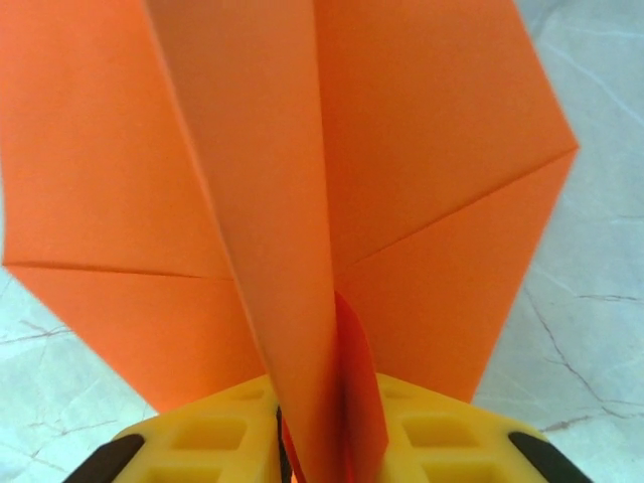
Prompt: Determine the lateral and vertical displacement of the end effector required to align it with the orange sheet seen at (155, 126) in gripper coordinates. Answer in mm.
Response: left: 36 mm, up: 58 mm

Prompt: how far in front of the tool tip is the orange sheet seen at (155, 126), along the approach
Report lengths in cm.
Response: approx. 1.7 cm

